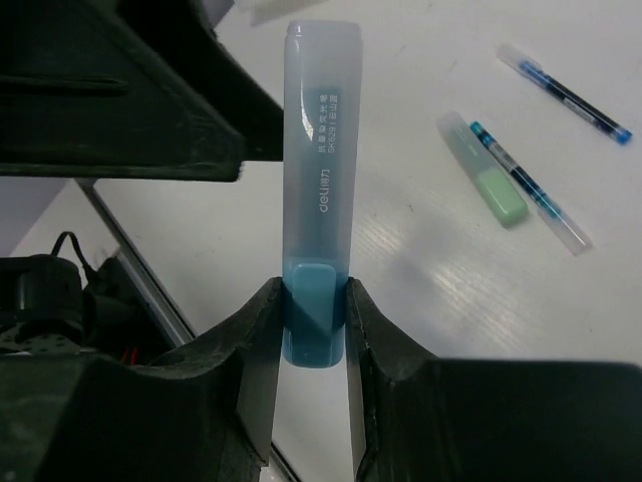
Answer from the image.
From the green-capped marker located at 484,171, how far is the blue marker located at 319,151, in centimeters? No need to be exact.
roughly 25 cm
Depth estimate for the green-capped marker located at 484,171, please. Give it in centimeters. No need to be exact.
roughly 33 cm
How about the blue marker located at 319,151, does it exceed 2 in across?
no
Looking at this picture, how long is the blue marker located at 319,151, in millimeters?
roughly 108 mm
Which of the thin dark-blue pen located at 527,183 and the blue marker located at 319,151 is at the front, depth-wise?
the blue marker
